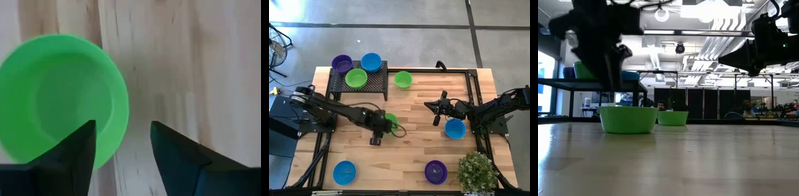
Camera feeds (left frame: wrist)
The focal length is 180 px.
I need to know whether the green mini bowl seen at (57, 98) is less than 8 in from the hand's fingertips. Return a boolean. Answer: true
